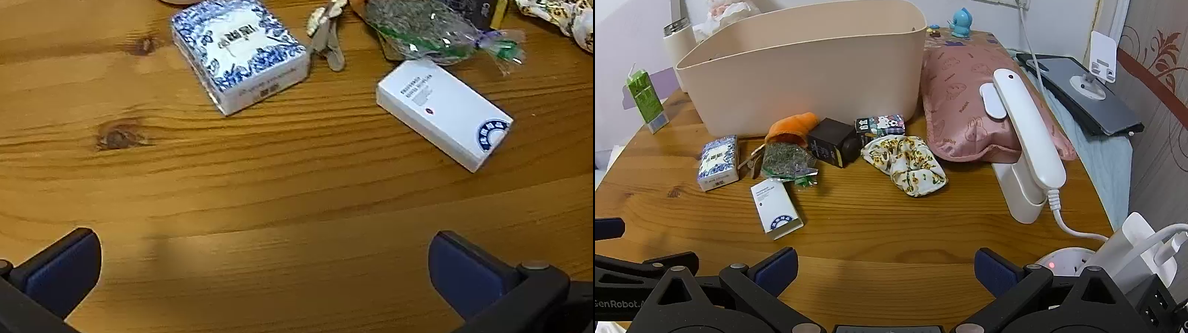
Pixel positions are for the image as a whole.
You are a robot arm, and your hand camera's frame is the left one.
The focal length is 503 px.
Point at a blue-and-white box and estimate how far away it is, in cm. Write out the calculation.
Pixel: (240, 49)
Endpoints: (193, 69), (283, 25)
Apparent size = sqrt((283 - 193)^2 + (69 - 25)^2) = 100 px
Actual size ≈ 5.0 cm
Distance = focal length * actual size / apparent size = 503 * 5.0 / 100 = 25.1 cm
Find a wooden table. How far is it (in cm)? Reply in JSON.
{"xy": [12, 160], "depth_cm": 23.4}
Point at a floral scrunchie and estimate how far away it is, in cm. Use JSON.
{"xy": [583, 12], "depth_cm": 25.1}
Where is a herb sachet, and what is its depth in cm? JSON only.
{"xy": [421, 26], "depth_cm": 23.3}
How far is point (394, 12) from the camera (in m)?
0.237
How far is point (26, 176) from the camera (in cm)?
22.8
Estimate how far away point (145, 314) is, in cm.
18.3
